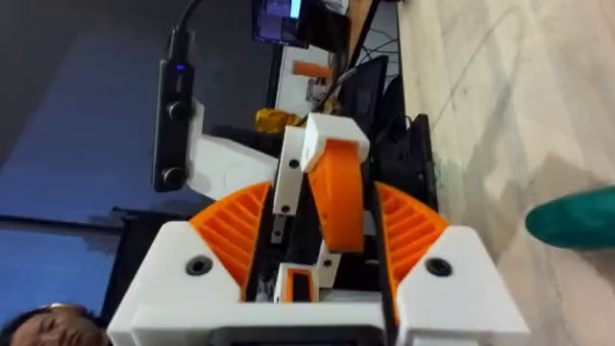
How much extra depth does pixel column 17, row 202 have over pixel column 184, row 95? I'd say 110 cm.
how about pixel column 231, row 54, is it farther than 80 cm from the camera yep
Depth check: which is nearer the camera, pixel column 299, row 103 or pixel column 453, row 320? It looks like pixel column 453, row 320 is nearer.
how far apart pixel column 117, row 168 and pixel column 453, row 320 My estimate is 164 cm.
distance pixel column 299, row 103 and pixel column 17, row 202 Approximately 123 cm.
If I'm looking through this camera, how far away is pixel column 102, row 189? About 146 cm.
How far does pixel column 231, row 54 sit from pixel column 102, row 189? The distance is about 85 cm.
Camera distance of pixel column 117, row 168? Its depth is about 149 cm.
